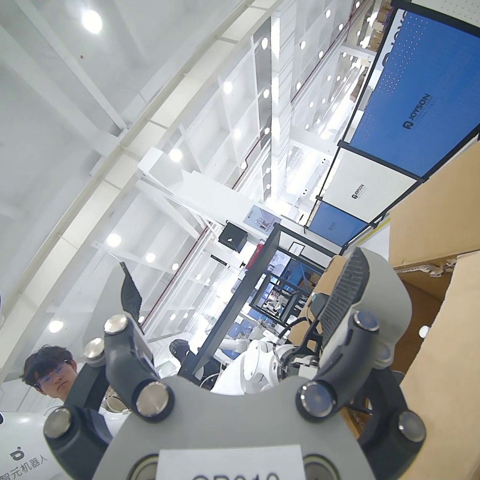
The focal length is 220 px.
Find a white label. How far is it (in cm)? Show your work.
Pixel: (234, 464)
Opposite edges: (158, 462), (302, 462)
Size in the image = 302 - 158 = 144 px
Actual size ≈ 3.4 cm
Distance = focal length · actual size / size in the image = 220 · 3.4 / 144 = 5.2 cm
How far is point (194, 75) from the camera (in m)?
3.93
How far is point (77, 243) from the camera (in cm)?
355.8
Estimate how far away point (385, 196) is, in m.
2.94
